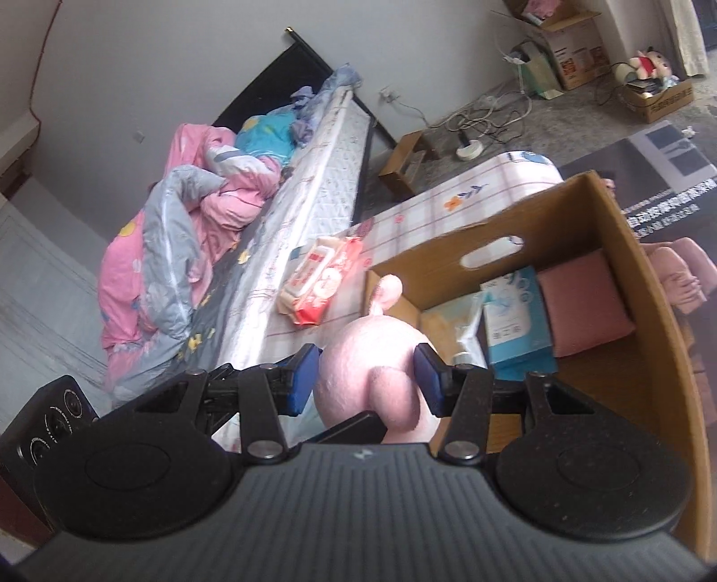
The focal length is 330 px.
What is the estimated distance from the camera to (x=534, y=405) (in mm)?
68

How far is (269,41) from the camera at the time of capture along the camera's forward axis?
1535mm

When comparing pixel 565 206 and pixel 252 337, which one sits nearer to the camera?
pixel 565 206

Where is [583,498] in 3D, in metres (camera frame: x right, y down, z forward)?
(0.037, 0.038, 0.038)

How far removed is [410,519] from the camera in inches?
1.55

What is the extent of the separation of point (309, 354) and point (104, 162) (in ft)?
10.805

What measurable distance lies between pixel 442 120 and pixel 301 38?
95.3 centimetres

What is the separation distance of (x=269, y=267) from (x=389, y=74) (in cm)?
143.8

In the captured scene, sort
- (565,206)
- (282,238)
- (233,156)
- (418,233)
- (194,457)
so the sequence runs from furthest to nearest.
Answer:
(233,156), (282,238), (418,233), (565,206), (194,457)

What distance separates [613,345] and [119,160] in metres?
3.252

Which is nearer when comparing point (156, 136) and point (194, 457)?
point (194, 457)

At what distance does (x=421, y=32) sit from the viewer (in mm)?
1438

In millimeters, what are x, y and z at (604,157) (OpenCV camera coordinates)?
(424, -203, 453)

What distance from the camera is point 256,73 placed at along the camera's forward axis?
169.8 cm

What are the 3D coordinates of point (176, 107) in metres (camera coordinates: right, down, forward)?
(-1.301, -1.159, 1.870)

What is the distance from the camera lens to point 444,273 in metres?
0.412

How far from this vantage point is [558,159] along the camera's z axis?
1.062 m

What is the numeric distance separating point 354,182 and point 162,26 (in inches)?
67.41

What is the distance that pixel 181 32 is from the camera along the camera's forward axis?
1443 millimetres

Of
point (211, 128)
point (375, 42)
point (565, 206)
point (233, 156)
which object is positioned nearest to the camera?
point (565, 206)

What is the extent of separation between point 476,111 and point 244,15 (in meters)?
1.434

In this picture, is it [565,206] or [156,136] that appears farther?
[156,136]

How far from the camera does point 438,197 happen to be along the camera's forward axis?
0.614 meters
